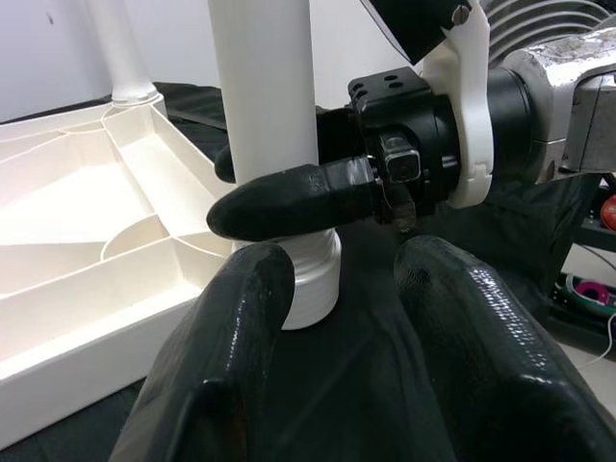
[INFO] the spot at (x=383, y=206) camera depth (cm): 15.0
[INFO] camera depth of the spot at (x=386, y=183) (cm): 14.6
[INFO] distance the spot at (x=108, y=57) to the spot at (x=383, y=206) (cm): 33.2
